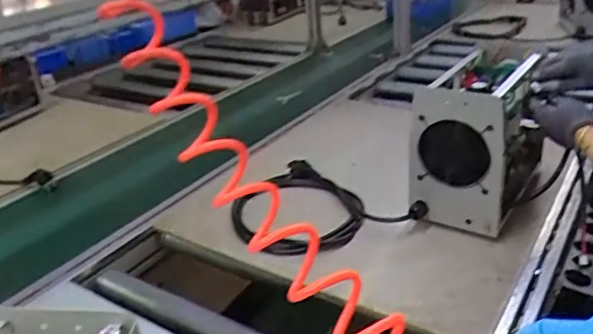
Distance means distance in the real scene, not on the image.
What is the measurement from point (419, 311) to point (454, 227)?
7.99 inches

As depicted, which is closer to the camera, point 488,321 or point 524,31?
point 488,321

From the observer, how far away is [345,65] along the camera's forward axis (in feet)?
5.647

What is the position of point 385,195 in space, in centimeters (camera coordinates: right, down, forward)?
(14.6, 4.6, 87.6)

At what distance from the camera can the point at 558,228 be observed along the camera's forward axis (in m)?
0.862

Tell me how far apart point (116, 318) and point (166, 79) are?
5.056 ft

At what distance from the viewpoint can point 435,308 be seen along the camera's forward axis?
71.3 centimetres

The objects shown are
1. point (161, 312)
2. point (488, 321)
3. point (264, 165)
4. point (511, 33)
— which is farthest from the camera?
point (511, 33)

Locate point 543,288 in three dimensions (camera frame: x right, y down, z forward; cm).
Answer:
(34.5, 17.0, 74.9)

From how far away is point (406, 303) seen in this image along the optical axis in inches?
30.02

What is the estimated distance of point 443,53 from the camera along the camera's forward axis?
1.773 meters

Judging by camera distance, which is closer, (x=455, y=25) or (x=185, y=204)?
(x=185, y=204)

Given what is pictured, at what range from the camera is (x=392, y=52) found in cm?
158.3

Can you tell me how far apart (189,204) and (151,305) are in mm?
267

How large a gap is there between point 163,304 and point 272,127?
26.25 inches

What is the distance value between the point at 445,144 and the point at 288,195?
342 mm

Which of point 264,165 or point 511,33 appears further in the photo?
point 511,33

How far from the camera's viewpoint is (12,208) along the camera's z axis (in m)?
1.140

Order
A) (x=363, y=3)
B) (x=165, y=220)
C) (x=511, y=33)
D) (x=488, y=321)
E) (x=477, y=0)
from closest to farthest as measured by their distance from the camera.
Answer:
(x=488, y=321), (x=165, y=220), (x=511, y=33), (x=363, y=3), (x=477, y=0)

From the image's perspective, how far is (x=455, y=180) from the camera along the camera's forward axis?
0.804m

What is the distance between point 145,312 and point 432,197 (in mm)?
482

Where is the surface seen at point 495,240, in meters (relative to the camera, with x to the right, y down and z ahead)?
(0.307, 0.114, 0.830)

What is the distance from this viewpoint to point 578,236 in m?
0.853
